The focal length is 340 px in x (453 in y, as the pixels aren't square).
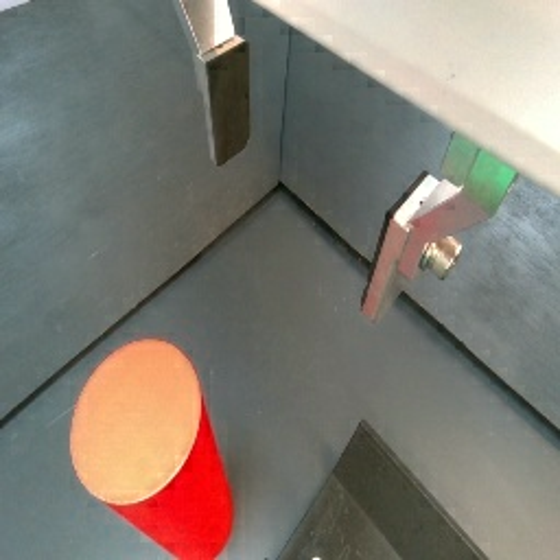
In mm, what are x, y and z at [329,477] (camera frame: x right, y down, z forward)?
(42, 110, 256)

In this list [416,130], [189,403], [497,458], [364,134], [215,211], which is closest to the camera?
[189,403]

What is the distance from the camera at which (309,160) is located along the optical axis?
0.383 m

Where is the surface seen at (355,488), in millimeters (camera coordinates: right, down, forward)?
(60, 113, 248)

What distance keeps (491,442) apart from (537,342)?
0.237 feet

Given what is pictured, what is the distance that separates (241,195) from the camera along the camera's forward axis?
38.4cm

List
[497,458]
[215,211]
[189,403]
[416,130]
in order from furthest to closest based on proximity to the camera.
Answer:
[215,211] → [416,130] → [497,458] → [189,403]

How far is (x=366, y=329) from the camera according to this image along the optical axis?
324 mm

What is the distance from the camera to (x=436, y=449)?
0.273m

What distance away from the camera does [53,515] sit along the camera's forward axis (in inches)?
9.80

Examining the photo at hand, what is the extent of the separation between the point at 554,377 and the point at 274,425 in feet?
0.740

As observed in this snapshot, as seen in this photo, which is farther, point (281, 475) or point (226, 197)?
point (226, 197)

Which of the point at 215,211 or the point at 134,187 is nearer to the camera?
the point at 134,187

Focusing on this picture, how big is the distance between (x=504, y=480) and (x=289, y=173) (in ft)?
0.983

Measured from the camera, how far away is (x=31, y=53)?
278mm

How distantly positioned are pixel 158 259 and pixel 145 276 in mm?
18

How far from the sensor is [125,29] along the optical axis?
31.2 cm

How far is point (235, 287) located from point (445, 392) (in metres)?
0.206

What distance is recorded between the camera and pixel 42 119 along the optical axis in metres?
0.282

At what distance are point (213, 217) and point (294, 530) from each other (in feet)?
0.776

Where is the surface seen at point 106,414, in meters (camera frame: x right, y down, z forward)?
(-0.064, 0.038, 0.131)

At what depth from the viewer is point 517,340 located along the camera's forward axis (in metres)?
0.284

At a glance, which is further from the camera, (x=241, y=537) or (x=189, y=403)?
(x=241, y=537)
